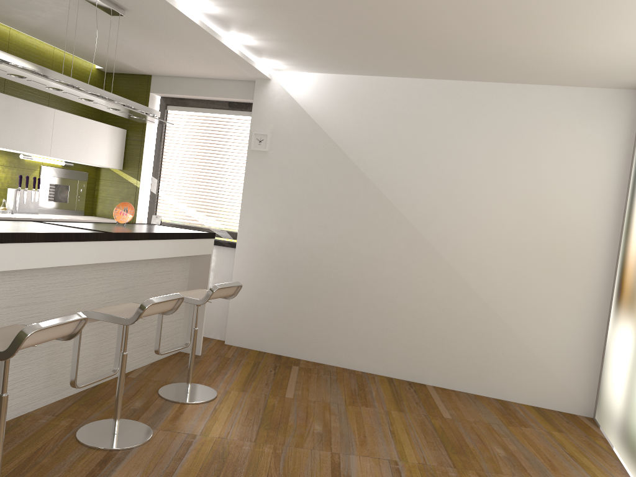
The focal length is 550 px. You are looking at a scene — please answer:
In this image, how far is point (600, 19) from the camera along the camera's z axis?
10.6 ft

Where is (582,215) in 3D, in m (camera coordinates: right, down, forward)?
(2.23, -0.19, 4.64)

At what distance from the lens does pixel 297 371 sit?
493cm

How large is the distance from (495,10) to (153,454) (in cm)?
322

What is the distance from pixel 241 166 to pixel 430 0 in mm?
3024

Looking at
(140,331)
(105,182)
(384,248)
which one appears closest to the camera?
(140,331)

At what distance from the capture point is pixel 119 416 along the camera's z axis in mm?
3196

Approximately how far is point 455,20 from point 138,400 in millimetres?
3280

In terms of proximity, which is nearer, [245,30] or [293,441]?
[293,441]

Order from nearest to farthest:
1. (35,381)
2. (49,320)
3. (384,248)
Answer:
(49,320)
(35,381)
(384,248)

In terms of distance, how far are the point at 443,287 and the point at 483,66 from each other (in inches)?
75.1

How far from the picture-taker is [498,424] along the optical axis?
4.19 metres

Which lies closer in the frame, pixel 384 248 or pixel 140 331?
pixel 140 331

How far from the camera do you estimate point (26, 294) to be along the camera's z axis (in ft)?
10.6

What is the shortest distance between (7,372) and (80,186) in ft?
12.6

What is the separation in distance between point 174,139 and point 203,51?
1.56 m

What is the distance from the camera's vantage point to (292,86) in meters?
5.34

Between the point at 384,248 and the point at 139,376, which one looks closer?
the point at 139,376

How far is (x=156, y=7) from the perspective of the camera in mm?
3706

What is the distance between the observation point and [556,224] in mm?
4699

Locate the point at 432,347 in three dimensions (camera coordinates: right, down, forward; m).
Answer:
(1.04, 0.99, 4.99)

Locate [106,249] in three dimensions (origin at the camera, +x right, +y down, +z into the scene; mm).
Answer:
(-1366, 70, 3557)

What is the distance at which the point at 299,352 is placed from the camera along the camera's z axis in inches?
210
